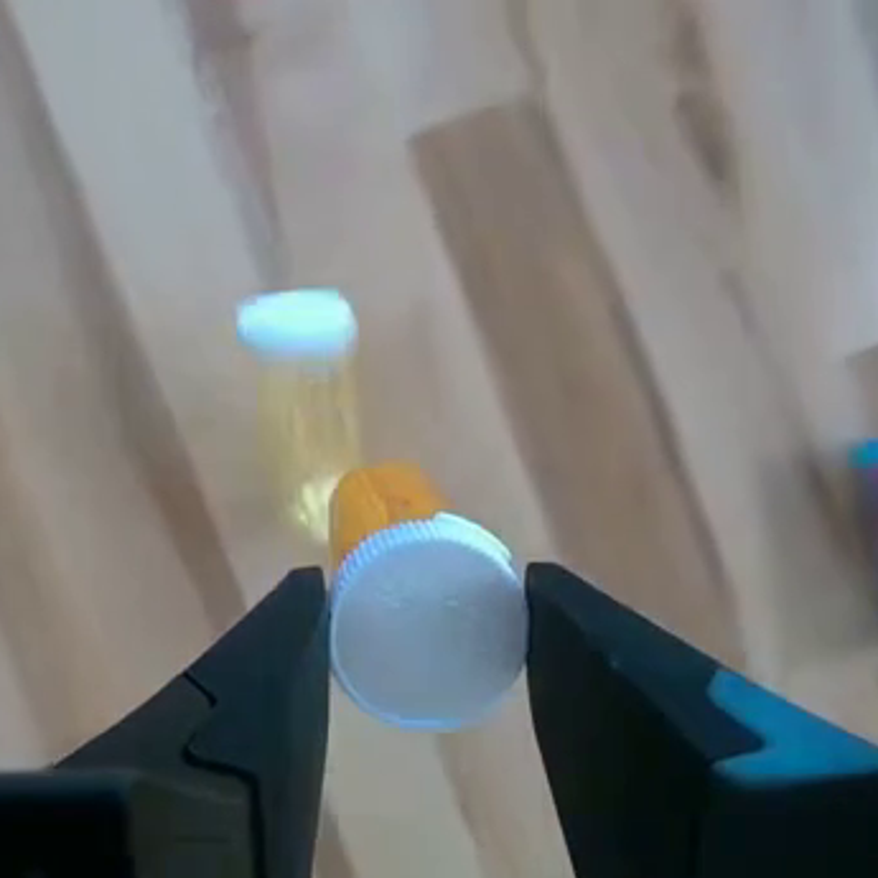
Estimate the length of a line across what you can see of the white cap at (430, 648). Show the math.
Actual size ≈ 2.6 cm
Endpoints: (430, 520), (430, 729)
Size in the image = 729 - 520 = 209 px
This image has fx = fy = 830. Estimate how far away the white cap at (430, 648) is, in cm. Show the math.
Depth = focal length * actual size / size in the image = 830 * 2.6 / 209 = 10.3 cm
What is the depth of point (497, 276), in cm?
23.1
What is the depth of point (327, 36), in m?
0.224
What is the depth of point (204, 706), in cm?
6.8
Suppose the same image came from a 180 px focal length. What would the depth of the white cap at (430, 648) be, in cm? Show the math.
Depth = focal length * actual size / size in the image = 180 * 2.6 / 209 = 2.2 cm
